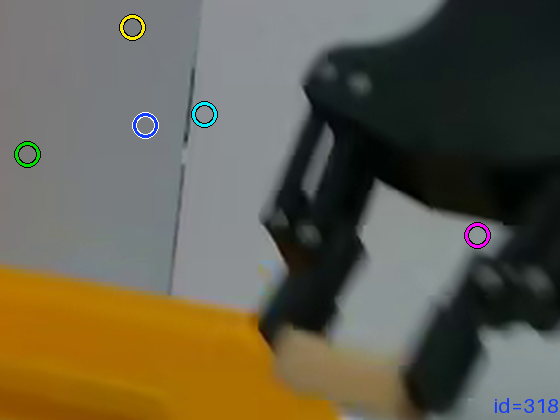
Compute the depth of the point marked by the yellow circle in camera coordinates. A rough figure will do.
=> 81 centimetres
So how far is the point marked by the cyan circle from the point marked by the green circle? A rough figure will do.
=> 20 centimetres
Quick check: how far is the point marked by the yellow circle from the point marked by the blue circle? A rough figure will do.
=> 7 centimetres
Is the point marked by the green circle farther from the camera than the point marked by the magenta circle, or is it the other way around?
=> the point marked by the magenta circle
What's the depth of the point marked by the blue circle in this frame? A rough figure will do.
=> 84 centimetres
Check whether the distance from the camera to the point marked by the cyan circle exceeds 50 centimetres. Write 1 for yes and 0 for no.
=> 1
